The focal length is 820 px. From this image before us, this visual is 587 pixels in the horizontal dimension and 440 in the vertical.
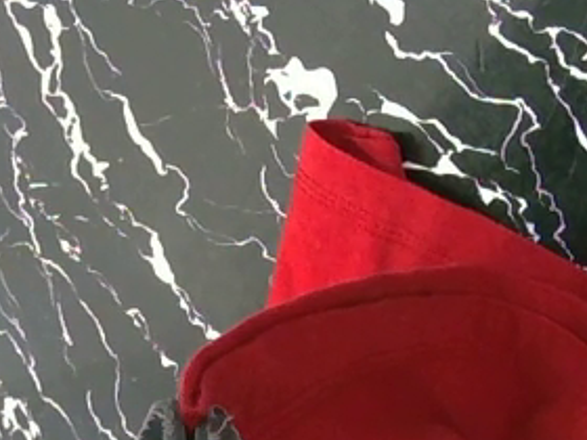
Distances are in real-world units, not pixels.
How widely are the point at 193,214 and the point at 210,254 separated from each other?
0.022 m

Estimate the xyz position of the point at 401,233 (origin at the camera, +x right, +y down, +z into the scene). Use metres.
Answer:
(0.041, 0.006, 0.324)

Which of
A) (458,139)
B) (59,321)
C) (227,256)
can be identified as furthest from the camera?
(59,321)

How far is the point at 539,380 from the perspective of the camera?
27.7 centimetres

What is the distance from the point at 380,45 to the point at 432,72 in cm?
2.7

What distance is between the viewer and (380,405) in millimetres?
217

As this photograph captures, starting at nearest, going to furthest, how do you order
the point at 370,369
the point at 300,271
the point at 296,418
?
1. the point at 296,418
2. the point at 370,369
3. the point at 300,271

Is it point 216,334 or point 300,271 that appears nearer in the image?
point 300,271

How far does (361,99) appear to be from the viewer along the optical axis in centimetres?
35.1

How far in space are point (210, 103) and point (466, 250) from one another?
6.16 inches

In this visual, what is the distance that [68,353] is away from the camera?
0.489 m

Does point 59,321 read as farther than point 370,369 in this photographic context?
Yes

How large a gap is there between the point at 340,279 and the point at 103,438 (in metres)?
0.211

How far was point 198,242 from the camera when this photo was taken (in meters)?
0.414

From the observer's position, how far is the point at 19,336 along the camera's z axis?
0.520 meters

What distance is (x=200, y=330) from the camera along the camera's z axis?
16.35 inches

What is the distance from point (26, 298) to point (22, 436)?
0.097 metres

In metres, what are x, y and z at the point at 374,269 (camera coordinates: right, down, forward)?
(0.031, 0.020, 0.331)

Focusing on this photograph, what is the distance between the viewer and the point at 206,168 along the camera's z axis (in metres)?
0.407

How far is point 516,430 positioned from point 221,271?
17.1cm

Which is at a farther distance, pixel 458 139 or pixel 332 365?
pixel 458 139

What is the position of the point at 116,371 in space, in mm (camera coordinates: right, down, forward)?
(-102, 87, 460)

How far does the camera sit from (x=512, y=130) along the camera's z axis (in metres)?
0.311
